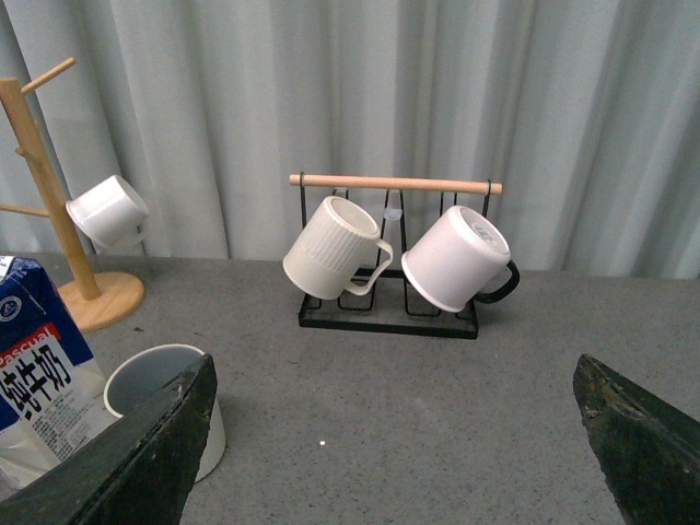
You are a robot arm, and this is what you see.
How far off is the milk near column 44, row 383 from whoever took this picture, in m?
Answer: about 0.293 m
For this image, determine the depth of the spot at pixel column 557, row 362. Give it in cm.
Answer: about 50.1 cm
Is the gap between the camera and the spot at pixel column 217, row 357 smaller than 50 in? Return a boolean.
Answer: true
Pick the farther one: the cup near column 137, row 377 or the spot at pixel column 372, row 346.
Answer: the spot at pixel column 372, row 346
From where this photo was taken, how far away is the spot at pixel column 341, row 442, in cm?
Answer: about 41.1 cm
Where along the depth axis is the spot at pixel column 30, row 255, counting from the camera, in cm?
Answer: about 72.7 cm
